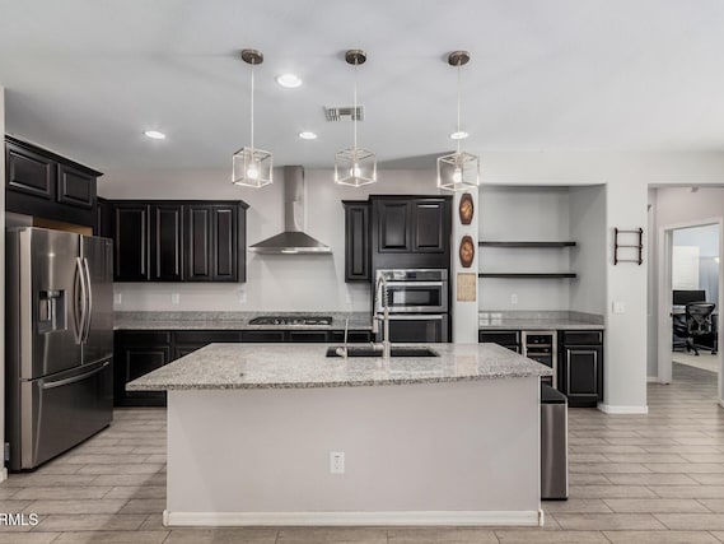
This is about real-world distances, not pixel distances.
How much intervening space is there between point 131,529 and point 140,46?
270 centimetres

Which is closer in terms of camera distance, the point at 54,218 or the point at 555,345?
the point at 54,218

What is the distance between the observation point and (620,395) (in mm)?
4710

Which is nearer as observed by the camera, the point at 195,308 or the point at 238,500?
the point at 238,500

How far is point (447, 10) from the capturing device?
2.21 meters

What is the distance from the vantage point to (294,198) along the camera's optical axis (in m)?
5.24

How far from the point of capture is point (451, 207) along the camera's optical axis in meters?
4.95

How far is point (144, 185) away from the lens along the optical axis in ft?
17.8

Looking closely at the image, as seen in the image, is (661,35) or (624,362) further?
(624,362)

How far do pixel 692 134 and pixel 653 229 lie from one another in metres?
2.48

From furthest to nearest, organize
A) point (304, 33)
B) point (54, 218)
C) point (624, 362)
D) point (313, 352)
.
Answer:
1. point (624, 362)
2. point (54, 218)
3. point (313, 352)
4. point (304, 33)

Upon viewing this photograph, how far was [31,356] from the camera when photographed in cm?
312

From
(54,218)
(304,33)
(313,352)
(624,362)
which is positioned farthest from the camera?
(624,362)

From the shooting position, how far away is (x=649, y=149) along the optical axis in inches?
182

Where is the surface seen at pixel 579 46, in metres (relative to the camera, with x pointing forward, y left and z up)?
(2.56, -1.23, 1.27)

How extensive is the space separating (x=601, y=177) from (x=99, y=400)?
5.29m

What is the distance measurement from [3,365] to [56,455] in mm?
837

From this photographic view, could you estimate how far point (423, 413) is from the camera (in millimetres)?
2568

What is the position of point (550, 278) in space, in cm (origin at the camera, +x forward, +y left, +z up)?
(535, -221, -8)

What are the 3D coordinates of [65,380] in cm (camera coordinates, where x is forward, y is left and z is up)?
(344, 228, -83)

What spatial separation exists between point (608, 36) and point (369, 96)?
1502mm

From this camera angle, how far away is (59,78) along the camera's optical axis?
9.61ft

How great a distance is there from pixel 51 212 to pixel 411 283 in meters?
3.30
